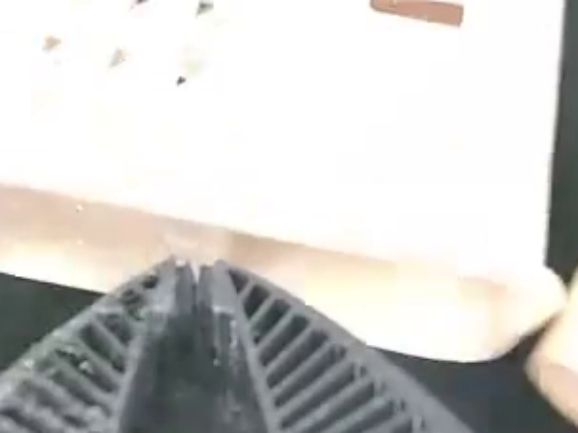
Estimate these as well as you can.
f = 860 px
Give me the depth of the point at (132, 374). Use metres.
about 0.108 metres
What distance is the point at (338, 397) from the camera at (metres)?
about 0.104 metres
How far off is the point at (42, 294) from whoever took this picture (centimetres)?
about 24.6 centimetres
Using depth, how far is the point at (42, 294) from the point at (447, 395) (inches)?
about 4.6 inches
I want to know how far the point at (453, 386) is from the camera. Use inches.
about 9.6 inches
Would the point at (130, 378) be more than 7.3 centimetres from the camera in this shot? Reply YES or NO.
YES
